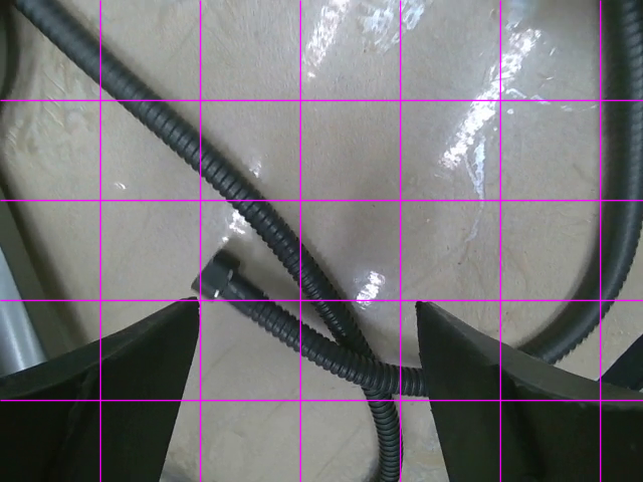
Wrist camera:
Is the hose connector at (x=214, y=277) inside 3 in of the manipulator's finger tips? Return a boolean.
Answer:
True
